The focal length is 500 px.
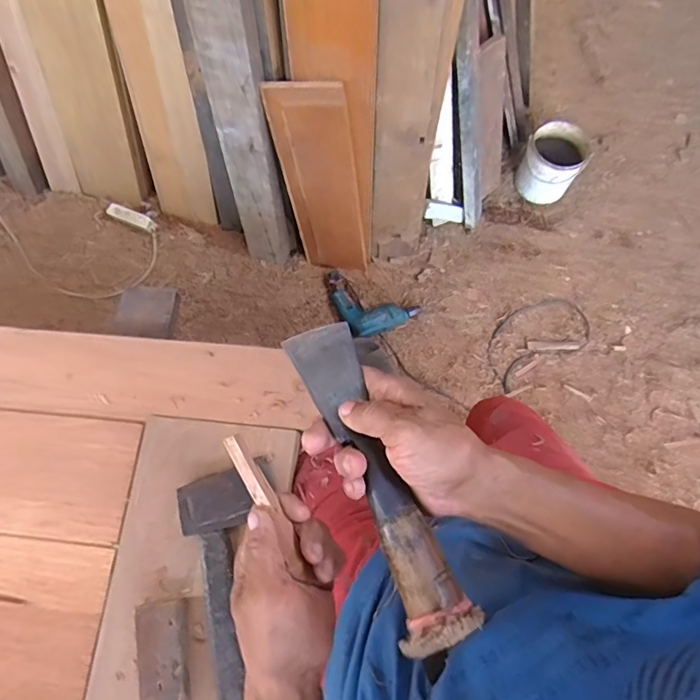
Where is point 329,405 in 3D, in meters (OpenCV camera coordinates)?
(-0.016, 0.043, 0.383)

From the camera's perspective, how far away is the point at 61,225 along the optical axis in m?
1.592

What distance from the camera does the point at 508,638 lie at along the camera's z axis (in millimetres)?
345

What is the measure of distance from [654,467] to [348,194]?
42.92 inches

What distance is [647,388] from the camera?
1.431 m

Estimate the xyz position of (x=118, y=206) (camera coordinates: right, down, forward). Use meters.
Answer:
(-0.723, -0.447, 1.542)

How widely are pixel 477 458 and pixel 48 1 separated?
1.451 metres

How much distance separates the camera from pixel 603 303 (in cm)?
152.3

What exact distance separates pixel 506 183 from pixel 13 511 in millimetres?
1565

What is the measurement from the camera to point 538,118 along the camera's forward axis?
1716mm

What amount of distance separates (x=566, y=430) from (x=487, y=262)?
54.6 cm

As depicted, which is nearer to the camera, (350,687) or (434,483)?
(434,483)

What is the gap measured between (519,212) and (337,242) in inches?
24.34

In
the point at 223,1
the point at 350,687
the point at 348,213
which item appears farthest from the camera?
the point at 348,213

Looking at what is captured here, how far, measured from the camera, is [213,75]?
3.353 feet

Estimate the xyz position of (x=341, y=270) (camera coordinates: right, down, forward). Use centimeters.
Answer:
(-2.6, -24.2, 151.4)

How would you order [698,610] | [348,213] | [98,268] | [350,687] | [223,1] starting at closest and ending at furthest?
[698,610] → [350,687] → [223,1] → [348,213] → [98,268]

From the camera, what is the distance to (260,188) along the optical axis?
1267 mm

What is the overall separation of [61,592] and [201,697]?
21.2 centimetres

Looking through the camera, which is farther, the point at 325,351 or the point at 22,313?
the point at 22,313

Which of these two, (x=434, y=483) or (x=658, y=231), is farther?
(x=658, y=231)

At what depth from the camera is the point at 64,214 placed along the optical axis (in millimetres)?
1603

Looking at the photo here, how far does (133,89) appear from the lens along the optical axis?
1324 millimetres
